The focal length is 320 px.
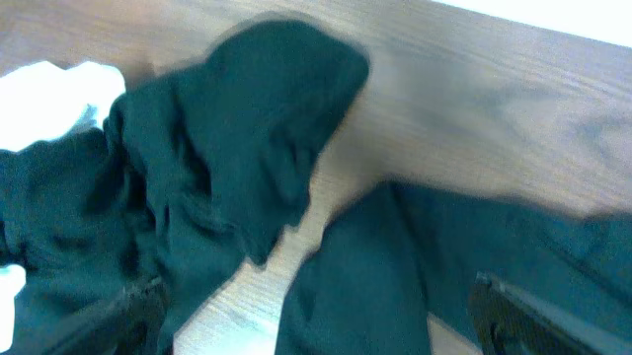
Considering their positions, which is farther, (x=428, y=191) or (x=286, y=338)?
(x=428, y=191)

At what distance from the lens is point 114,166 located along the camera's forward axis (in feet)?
0.832

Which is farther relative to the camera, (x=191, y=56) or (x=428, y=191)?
(x=191, y=56)

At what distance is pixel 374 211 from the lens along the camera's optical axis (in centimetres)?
27.3

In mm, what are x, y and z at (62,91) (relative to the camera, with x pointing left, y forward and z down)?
(235, 292, -80)

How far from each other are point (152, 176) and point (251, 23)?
7.42 inches

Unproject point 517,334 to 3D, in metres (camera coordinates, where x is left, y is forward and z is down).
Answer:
(-0.047, 0.075, 0.037)

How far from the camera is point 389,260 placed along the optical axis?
260 millimetres

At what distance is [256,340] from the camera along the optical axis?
0.256 meters

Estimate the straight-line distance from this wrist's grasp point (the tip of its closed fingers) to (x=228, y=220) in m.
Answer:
0.155

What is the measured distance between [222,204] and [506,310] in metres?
0.203

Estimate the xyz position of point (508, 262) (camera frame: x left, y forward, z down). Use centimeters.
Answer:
(-15.1, 25.3, 6.8)

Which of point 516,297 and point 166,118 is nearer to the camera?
point 516,297

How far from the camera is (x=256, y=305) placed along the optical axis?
26.3 centimetres

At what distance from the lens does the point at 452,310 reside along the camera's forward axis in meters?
0.248

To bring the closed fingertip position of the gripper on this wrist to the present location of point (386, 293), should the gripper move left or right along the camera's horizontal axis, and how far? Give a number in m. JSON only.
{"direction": "right", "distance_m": 0.055}

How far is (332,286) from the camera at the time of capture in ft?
0.833

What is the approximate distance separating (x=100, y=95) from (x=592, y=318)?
445mm

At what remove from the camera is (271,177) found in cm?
25.3

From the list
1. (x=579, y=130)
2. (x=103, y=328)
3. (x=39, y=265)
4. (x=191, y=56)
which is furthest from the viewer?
(x=191, y=56)

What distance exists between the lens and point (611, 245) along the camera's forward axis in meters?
0.249

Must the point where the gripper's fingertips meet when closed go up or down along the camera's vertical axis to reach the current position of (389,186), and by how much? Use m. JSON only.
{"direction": "up", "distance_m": 0.026}

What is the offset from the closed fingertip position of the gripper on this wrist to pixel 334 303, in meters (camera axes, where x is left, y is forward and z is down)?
(-0.013, 0.153, 0.064)

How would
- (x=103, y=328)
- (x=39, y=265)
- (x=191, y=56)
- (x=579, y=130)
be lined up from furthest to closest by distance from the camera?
(x=191, y=56) → (x=579, y=130) → (x=39, y=265) → (x=103, y=328)

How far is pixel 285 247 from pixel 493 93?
23.3 cm

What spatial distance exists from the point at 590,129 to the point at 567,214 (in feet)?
0.264

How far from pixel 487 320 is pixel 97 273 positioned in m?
0.259
